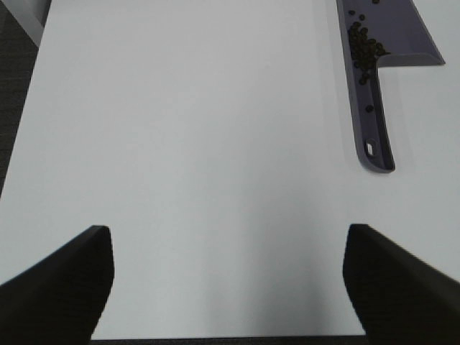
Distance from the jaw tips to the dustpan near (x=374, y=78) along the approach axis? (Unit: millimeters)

317 mm

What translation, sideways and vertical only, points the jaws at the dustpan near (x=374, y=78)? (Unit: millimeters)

right by 175 mm / up by 10 mm

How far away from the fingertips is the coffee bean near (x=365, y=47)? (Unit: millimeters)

400 mm

